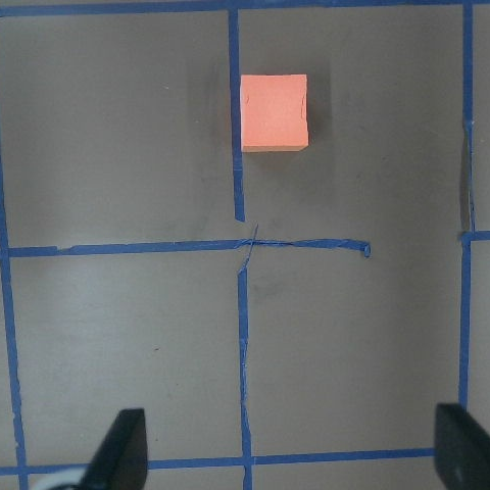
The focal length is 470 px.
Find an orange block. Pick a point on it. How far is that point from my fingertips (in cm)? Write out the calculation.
Where the fingertips would meet: at (287, 417), depth ~ 16.0 cm
Orange block: at (274, 99), depth ~ 42.5 cm
Ahead = object depth - fingertip depth = 42.5 - 16.0 = 26.5 cm
Right of the fingertips ~ 0.8 cm
Down from the fingertips ~ -19.0 cm
Total distance = sqrt(ahead**2 + right**2 + down**2) = sqrt(26.5**2 + 0.8**2 + (-19.0)**2) = 32.6 cm
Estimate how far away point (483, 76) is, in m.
0.48
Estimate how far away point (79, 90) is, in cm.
47.3
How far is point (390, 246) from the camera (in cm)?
49.8
